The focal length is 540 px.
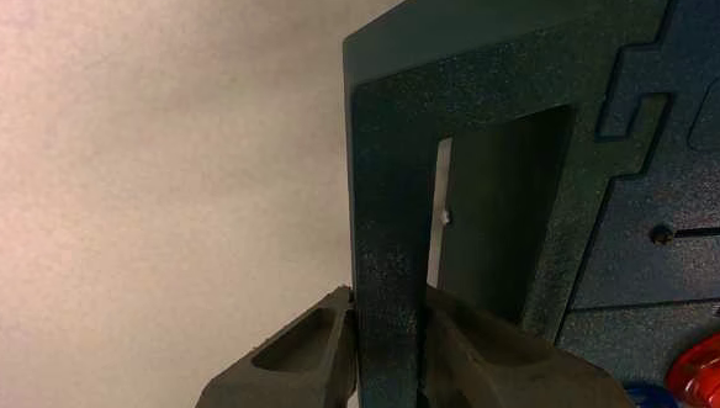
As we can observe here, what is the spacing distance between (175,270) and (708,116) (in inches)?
7.63

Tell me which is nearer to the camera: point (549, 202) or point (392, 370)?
point (549, 202)

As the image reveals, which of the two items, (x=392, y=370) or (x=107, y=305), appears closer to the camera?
(x=392, y=370)

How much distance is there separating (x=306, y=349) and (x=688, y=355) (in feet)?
0.335

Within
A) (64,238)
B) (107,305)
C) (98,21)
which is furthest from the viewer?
(107,305)

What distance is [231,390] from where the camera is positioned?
0.265 feet

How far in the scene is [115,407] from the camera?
0.280m

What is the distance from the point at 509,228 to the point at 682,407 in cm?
8.4

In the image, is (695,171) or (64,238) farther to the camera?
(64,238)

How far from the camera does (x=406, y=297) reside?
0.375 ft

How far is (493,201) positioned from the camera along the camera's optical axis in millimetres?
136

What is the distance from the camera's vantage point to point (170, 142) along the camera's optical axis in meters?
0.185

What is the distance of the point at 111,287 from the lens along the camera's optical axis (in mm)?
225

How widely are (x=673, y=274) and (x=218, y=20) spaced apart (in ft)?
0.454

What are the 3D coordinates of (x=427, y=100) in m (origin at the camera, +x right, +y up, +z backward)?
(0.011, 0.016, -0.086)

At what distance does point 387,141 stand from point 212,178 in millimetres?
121

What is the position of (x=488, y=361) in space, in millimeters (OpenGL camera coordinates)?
(22, -27, -89)

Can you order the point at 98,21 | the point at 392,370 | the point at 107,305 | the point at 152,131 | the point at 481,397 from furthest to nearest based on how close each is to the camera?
the point at 107,305
the point at 152,131
the point at 98,21
the point at 392,370
the point at 481,397

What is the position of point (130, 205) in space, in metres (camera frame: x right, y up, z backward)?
(-0.087, -0.001, -0.199)

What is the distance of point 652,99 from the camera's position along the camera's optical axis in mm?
89

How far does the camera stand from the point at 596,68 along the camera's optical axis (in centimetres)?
8.5

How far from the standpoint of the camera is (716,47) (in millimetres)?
84

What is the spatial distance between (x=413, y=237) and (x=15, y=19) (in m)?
0.137
